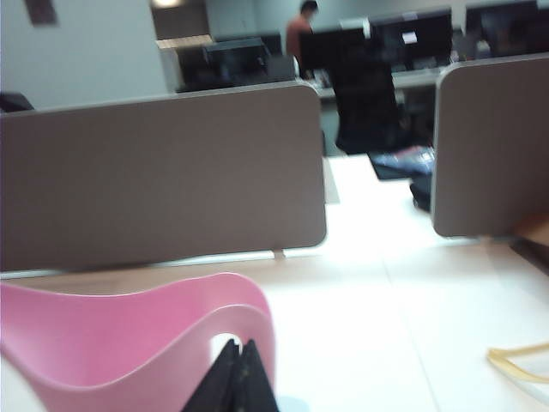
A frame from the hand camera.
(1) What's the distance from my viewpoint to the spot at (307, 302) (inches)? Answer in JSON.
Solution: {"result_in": 25.8}
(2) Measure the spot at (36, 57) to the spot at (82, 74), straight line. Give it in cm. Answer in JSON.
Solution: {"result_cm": 22.3}
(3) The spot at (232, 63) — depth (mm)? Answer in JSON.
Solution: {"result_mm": 3668}
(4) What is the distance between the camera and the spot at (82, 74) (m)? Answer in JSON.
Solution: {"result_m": 2.036}
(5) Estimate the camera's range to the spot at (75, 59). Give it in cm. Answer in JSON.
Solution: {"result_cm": 200.7}
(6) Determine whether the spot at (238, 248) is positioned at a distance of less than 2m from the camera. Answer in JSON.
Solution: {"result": true}
